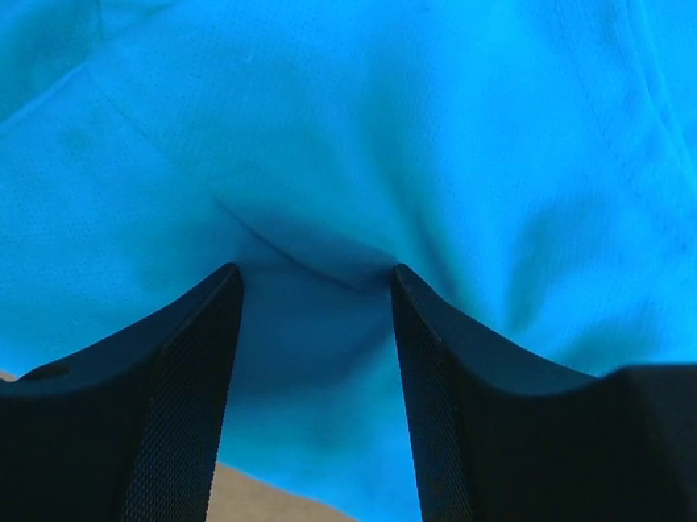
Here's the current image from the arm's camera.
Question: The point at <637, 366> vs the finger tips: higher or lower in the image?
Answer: Lower.

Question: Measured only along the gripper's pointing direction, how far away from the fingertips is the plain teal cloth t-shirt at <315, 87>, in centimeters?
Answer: 3.2

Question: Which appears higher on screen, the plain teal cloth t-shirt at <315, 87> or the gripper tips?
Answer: The plain teal cloth t-shirt at <315, 87>.

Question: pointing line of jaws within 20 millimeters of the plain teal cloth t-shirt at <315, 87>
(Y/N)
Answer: N.

